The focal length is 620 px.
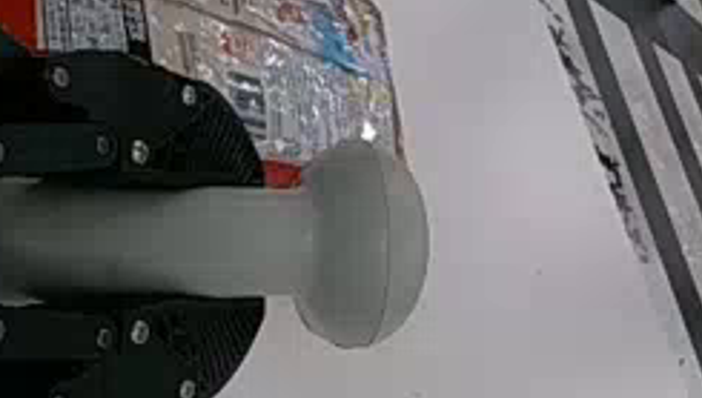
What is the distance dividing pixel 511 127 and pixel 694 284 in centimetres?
275.5

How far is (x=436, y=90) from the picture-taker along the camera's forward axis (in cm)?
49.5

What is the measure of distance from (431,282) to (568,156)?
0.932 ft

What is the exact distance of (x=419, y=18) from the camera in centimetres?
52.4

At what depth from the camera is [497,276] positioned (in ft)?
1.454

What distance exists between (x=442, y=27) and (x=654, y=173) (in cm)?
289.9

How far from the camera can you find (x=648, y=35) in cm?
400.0

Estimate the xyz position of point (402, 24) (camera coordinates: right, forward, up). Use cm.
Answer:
(4.3, 50.4, 13.9)

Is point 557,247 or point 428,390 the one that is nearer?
point 428,390

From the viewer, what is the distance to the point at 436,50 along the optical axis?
522mm

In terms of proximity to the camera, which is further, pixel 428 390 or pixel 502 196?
pixel 502 196

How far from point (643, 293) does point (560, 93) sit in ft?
0.760

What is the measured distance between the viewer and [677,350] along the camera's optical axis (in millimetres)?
2362

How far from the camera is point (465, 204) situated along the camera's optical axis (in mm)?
456

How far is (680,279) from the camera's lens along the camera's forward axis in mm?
2689

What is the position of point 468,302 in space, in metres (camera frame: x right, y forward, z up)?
(0.079, 0.410, -0.070)

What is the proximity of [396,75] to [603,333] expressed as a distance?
0.915 feet

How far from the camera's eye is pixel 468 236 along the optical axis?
0.441 metres

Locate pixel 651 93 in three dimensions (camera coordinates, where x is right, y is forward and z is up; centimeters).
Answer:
(181.4, 355.5, 65.0)

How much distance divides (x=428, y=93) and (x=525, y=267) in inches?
6.15
